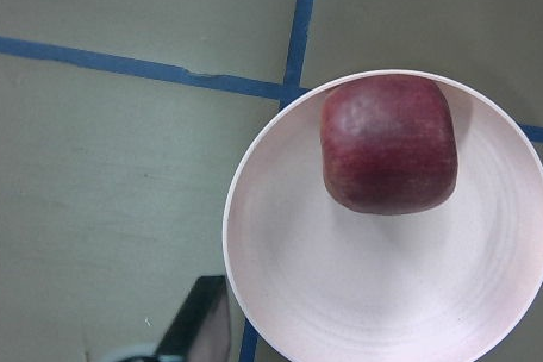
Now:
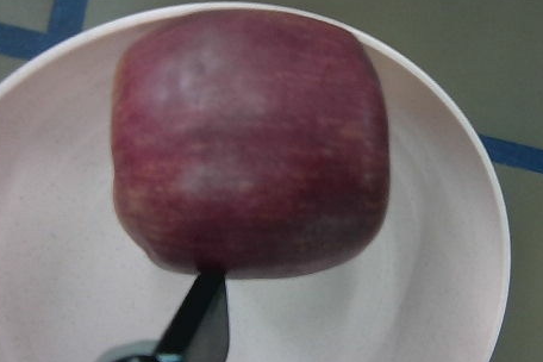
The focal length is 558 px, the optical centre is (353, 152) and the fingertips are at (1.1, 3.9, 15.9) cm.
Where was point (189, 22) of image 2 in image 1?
[354, 84]
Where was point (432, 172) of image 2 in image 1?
[500, 155]
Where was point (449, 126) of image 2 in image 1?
[506, 127]
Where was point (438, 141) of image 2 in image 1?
[503, 136]
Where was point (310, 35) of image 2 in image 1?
[409, 83]
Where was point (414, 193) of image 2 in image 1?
[490, 169]
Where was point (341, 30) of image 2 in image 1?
[425, 79]
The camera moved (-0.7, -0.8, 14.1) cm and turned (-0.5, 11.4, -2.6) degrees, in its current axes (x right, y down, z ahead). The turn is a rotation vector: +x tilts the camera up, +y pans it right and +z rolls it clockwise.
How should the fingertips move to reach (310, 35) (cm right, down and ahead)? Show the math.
Match in image 1: (409, 83)
Lens distortion: small
Without the rotation = (409, 83) rotated by (0.5, -11.4, 2.6) degrees = (301, 78)
Parallax in y = 78 - 35 = 43 px
Pixels from centre = 78 - 152 = -74 px
Depth = (focal length * move down - pixels from centre * move ahead) / parallax = (558 * (-0.8) - (-74) * 14.1) / 43 = (-446.4 - (-1043.4)) / 43 = 597 / 43 = 13.9 cm
Right of the camera = (x - centre x) * depth / focal length = (310 - 353) * 13.9 / 558 = -1.1 cm
Down from the camera = (y - centre y) * depth / focal length = (35 - 152) * 13.9 / 558 = -2.9 cm
From the fingertips = (right, down, depth) - fingertips = (-1.1, -2.9, 13.9) - (1.1, 3.9, 15.9) = (-2.2, -6.8, -2.0) cm
Between the fingers? no
